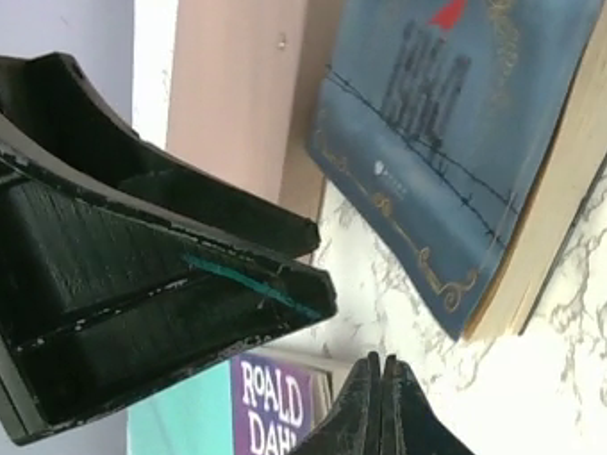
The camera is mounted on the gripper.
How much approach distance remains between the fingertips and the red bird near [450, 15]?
13.9 cm
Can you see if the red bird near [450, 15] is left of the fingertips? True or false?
False
